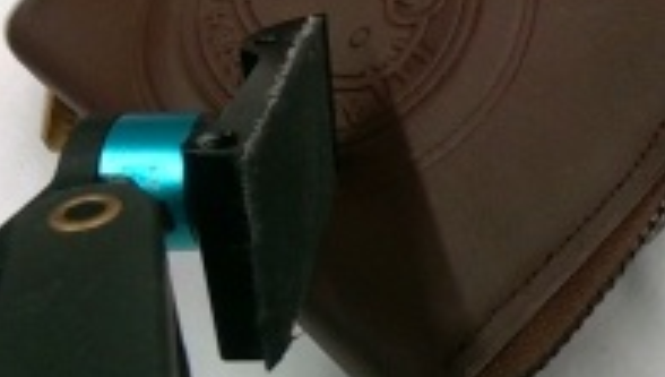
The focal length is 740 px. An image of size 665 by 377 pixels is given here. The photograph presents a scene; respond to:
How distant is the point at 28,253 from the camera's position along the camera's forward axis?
0.069 m

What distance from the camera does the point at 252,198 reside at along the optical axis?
72mm

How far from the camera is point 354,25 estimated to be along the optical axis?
10.1cm

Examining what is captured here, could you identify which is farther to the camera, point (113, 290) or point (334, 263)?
point (334, 263)

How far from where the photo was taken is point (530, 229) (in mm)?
84

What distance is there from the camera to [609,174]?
3.26 inches

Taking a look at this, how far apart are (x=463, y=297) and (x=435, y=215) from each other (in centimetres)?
1.0

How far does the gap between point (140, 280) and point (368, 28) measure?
5.0 cm

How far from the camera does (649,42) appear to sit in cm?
8.6

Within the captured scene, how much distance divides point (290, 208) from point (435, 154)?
0.069 ft

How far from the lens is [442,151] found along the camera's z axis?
0.091 m

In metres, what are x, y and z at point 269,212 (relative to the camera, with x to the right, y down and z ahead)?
(-0.006, 0.002, 0.075)

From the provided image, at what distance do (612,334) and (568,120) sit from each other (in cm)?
4.1

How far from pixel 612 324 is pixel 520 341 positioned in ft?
0.110

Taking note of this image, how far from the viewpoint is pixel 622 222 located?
8.2cm

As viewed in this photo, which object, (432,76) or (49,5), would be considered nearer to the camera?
(432,76)

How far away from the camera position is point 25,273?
2.61 inches

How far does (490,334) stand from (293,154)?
0.097 feet

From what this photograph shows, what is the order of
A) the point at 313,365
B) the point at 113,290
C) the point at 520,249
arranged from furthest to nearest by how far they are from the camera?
the point at 313,365
the point at 520,249
the point at 113,290

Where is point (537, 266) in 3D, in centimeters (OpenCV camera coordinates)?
(2.4, 0.9, 8.3)

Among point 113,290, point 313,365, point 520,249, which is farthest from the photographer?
point 313,365

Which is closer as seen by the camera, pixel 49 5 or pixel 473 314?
pixel 473 314

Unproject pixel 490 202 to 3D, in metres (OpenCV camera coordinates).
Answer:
(0.019, 0.002, 0.087)
